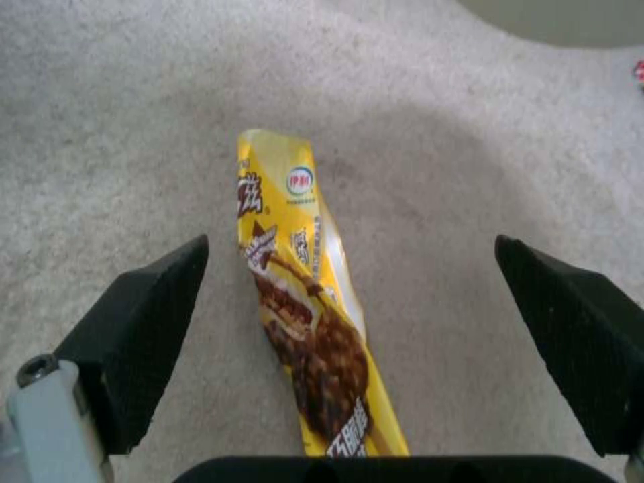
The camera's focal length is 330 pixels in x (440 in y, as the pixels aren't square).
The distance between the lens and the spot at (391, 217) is 0.30 metres.
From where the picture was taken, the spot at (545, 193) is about 0.34 metres away.
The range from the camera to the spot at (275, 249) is 0.21 metres.
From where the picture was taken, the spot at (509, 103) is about 0.38 metres away.
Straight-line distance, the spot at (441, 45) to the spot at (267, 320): 0.34 metres.
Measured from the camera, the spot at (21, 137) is 0.24 metres away.
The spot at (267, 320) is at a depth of 0.21 metres.
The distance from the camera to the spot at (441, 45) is 0.40 metres.
